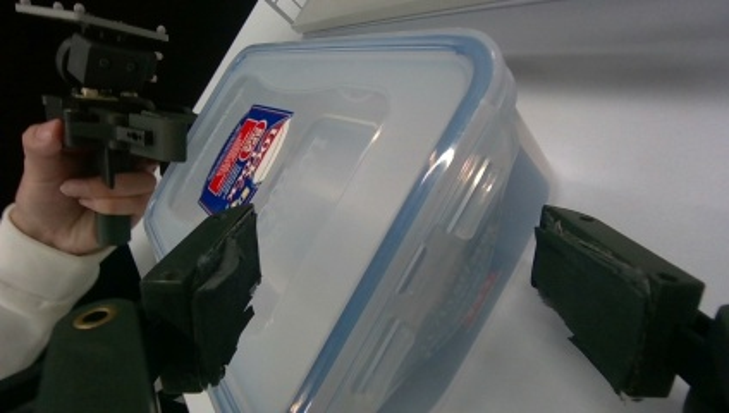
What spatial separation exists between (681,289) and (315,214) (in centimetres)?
8.3

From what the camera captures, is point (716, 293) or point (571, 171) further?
point (571, 171)

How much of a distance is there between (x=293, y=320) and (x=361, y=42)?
96 mm

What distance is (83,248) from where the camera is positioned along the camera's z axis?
28.8 centimetres

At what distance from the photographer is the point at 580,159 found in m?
0.134

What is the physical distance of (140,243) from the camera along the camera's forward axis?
39.9 centimetres

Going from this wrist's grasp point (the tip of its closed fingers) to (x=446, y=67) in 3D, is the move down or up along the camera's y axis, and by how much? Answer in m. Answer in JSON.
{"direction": "up", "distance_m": 0.043}

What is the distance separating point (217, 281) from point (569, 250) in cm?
7.3

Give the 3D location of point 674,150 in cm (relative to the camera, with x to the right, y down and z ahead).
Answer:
(9.8, -1.7, 11.6)

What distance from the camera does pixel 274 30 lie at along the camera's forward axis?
0.403 metres

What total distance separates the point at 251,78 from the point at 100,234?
7.27 inches

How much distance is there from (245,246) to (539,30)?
6.37 inches

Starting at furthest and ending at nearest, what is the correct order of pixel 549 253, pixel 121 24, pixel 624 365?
pixel 121 24, pixel 549 253, pixel 624 365

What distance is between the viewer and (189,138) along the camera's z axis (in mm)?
219

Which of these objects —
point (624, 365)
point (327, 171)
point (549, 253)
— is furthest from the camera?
point (327, 171)

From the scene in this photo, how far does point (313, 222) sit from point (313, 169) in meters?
0.019

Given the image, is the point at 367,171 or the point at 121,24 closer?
the point at 367,171

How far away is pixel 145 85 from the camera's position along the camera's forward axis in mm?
288

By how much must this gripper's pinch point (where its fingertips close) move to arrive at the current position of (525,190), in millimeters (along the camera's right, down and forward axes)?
(45, -12, 12)

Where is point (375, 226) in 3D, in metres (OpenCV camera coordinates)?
(0.003, 0.005, 0.093)

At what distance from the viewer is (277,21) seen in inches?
16.05

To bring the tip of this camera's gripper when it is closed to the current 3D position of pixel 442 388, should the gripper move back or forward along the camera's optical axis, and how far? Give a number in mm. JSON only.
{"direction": "forward", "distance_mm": 21}

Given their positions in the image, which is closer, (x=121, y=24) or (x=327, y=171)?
(x=327, y=171)

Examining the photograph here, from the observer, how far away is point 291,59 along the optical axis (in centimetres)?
16.6

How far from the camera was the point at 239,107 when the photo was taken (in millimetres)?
183

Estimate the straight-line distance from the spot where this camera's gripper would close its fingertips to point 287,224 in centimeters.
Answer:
3.2

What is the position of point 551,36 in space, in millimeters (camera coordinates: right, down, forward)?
(82, -74, 162)
